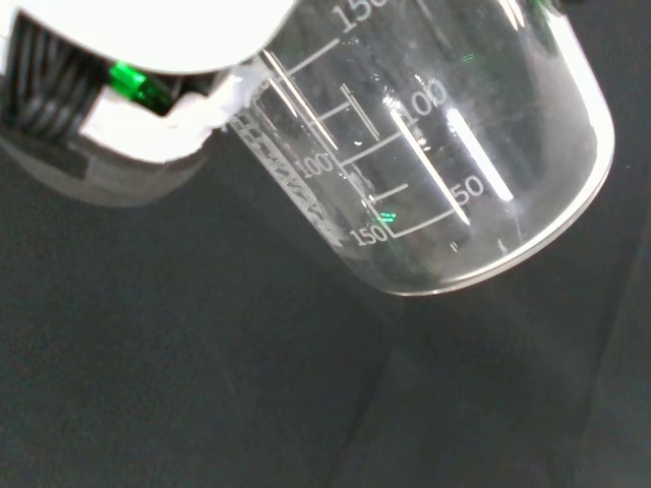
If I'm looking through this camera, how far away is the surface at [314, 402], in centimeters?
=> 30.2
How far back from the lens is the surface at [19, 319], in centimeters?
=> 22.0
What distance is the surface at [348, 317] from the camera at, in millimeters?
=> 314
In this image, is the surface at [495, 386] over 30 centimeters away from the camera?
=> Yes.
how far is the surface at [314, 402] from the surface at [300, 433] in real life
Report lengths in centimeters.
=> 1.6
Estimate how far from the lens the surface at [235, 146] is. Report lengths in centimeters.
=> 27.0
